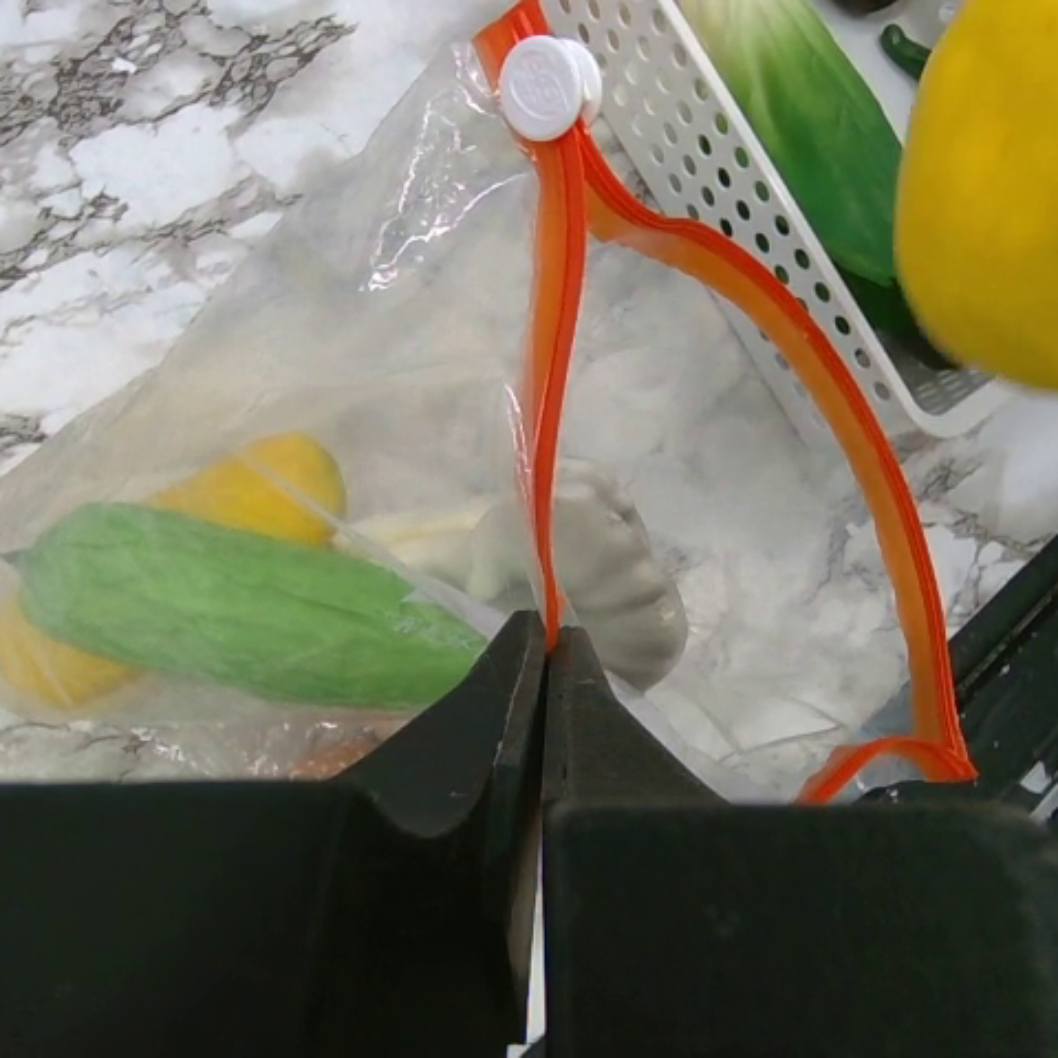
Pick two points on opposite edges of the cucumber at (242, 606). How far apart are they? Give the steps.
Physical size ≈ 4.1 cm
Endpoints: (224, 684), (260, 536)
Size in the image = √((260 - 224)² + (684 - 536)²) = 152 px
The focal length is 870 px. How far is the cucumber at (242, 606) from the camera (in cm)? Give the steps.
Depth = focal length × physical size / size in the image = 870 × 4.1 / 152 = 23.5 cm
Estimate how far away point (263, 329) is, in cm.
33.4
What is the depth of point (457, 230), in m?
0.365
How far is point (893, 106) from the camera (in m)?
0.439
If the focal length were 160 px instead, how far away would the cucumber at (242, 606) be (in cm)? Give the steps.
Depth = focal length × physical size / size in the image = 160 × 4.1 / 152 = 4.3 cm
